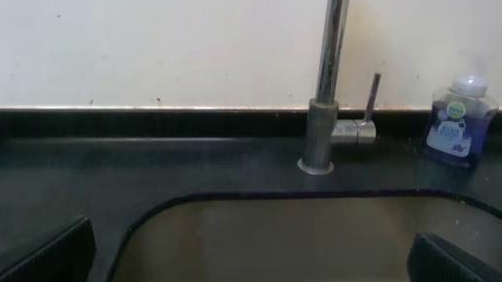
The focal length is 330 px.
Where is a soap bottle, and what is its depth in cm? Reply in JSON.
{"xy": [463, 106], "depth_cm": 38.2}
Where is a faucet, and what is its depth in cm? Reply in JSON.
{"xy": [328, 130], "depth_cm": 36.0}
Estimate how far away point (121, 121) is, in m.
0.422
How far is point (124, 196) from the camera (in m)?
0.330
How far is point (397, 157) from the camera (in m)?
0.411
